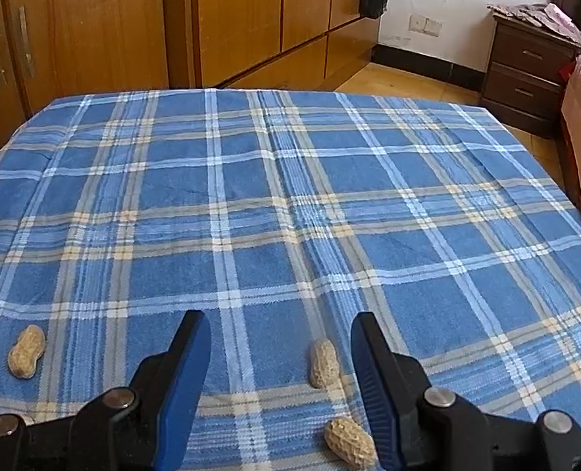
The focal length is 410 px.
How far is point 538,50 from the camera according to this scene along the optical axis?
144.1 centimetres

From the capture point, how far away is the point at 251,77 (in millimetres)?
1089

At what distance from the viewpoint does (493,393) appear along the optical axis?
0.190 meters

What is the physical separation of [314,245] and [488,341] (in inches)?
5.07

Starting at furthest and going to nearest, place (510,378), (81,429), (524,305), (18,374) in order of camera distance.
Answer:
(524,305), (510,378), (18,374), (81,429)

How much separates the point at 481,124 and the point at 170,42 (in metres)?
0.710

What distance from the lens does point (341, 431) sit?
0.163 meters

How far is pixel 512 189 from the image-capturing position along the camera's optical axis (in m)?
0.333

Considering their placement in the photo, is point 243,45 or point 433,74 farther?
point 433,74

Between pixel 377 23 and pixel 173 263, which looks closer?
pixel 173 263

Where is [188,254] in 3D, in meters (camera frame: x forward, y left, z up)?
(0.256, 0.066, -0.013)

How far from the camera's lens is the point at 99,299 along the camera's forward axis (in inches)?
8.77

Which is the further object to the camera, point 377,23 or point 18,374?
point 377,23

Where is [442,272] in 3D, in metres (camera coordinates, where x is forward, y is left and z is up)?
(0.256, -0.101, -0.025)

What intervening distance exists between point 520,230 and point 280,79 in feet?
3.627

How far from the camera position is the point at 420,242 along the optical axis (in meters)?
0.277

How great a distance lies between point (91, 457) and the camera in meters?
0.059

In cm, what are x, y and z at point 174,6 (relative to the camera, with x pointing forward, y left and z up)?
(76.5, 25.5, 50.3)

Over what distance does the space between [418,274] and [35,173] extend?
0.326 metres

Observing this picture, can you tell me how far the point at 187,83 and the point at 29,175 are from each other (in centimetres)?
66.0

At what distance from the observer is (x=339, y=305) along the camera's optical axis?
0.763 feet

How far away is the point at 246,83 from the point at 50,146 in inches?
32.39

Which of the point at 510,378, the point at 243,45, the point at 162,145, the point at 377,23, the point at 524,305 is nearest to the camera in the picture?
the point at 510,378
